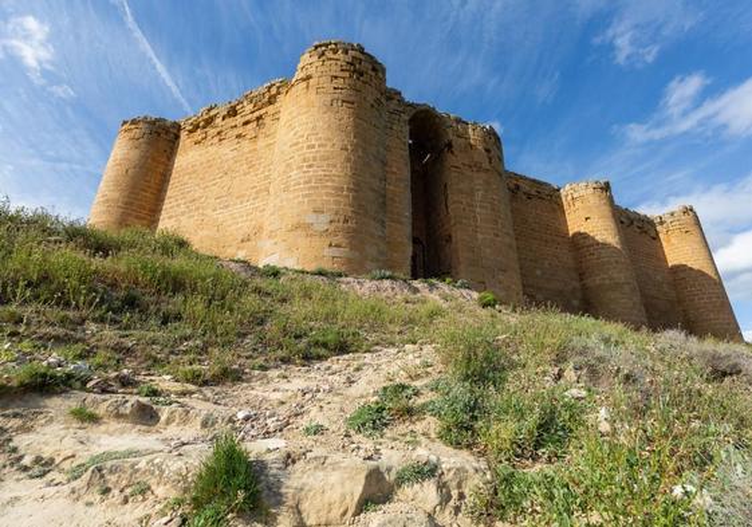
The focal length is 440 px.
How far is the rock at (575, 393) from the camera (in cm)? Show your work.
Edges: (564, 392), (587, 394)
Actual size ~ 16.8 cm
Size in the image = sqrt((587 - 564)**2 + (394 - 392)**2) = 23 px
Depth = focal length * actual size / size in the image = 440 * 16.8 / 23 = 321.4 cm
